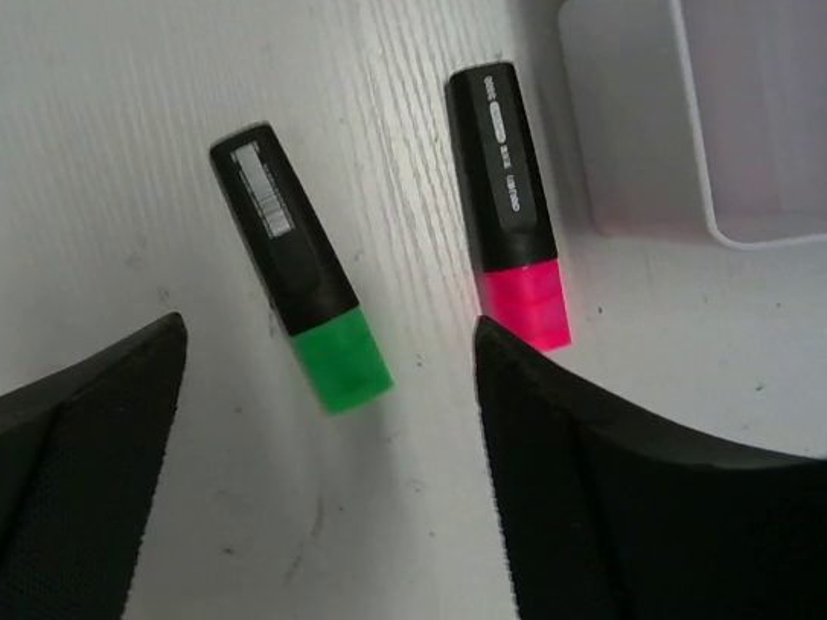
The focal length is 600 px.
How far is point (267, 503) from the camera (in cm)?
22.6
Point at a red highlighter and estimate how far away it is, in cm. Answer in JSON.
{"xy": [509, 224], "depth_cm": 21.0}
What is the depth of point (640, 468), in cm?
6.4
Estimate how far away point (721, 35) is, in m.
0.203
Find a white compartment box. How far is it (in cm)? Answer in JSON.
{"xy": [702, 34], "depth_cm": 21.1}
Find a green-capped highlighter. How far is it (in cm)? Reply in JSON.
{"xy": [309, 288], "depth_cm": 20.7}
